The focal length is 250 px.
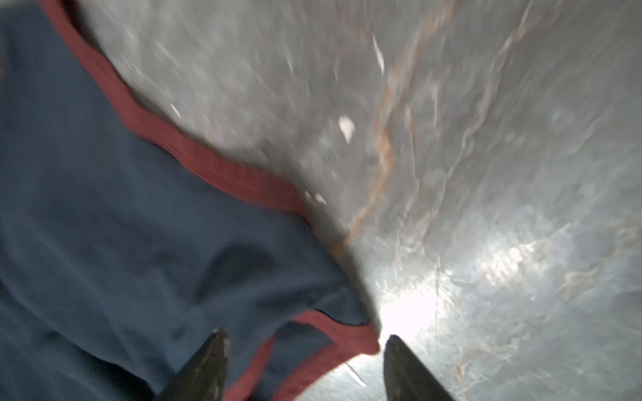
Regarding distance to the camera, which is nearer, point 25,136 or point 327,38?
point 327,38

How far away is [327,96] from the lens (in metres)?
0.131

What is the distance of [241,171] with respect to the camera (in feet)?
0.503

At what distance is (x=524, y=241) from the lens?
0.395 ft

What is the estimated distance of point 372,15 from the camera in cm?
11.7

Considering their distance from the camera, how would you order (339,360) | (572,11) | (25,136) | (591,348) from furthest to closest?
(25,136)
(339,360)
(591,348)
(572,11)

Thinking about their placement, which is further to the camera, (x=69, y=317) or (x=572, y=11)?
(x=69, y=317)

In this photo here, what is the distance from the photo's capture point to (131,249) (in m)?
0.182

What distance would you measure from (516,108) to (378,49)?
0.206 feet

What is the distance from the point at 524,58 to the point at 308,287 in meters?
0.140

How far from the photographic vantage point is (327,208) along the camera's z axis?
0.144 metres

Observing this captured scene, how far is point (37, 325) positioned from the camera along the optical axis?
0.744 ft

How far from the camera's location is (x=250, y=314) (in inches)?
6.21

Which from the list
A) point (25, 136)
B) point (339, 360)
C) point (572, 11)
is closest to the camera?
point (572, 11)

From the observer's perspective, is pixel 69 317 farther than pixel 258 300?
Yes

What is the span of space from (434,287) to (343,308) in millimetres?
50

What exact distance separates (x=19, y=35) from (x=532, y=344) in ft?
1.227

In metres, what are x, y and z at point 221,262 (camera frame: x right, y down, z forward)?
(-0.066, 0.039, 0.164)

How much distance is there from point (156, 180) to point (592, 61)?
22.7 cm

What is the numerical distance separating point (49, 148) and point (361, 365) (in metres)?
0.280

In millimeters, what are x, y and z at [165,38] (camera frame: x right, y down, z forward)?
(-96, -94, 150)

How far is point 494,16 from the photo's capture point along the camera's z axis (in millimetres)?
106

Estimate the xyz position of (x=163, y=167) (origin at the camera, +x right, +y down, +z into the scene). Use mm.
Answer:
(-108, -21, 166)
